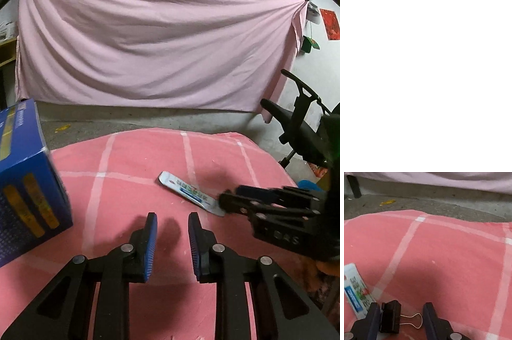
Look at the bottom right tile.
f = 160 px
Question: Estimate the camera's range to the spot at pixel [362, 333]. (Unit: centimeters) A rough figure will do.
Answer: 7 centimeters

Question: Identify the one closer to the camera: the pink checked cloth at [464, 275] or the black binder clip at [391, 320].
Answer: the black binder clip

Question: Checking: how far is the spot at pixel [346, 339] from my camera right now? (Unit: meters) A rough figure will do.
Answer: 0.06 meters

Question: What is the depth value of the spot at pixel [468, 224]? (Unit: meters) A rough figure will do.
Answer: 0.17 meters

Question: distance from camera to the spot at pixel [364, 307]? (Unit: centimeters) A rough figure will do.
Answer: 12 centimeters

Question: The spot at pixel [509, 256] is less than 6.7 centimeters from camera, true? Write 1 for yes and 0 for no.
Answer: 0

